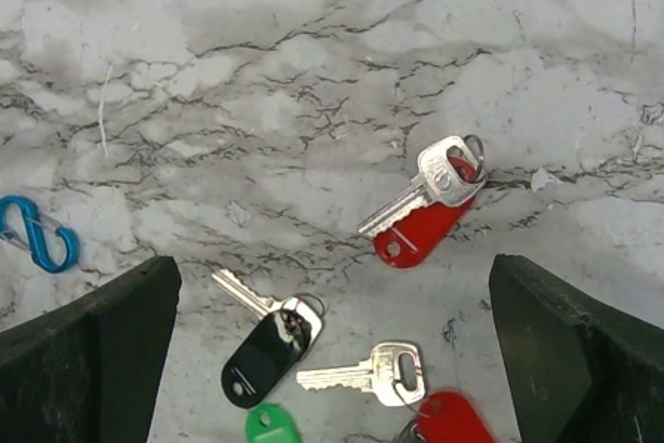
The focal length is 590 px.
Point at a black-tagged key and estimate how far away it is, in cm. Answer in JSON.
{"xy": [276, 344], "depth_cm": 23.5}
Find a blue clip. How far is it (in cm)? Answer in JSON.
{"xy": [36, 221], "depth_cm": 27.0}
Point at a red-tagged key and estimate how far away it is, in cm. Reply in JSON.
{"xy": [451, 425], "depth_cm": 21.6}
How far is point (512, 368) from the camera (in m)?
0.13
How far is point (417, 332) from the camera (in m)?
0.22
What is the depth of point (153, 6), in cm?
25.7
